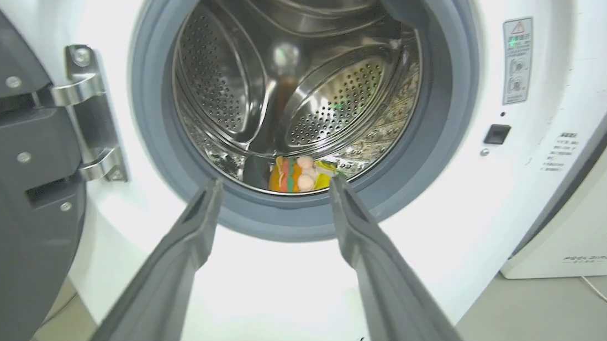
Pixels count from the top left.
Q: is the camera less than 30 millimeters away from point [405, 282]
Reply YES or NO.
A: NO
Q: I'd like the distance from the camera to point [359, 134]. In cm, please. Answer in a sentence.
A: Seen from the camera, point [359, 134] lies at a depth of 68.6 centimeters.
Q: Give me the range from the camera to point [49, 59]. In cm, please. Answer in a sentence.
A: From the viewpoint of this photo, point [49, 59] is 20.5 centimeters away.
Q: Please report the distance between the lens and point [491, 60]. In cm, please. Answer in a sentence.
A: The camera sees point [491, 60] at a depth of 26.3 centimeters.
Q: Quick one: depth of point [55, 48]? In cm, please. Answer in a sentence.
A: The z-distance from the camera to point [55, 48] is 20.6 centimeters.
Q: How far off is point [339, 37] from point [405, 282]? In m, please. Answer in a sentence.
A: Measured in 3D, the distance from point [405, 282] to point [339, 37] is 0.615 meters.
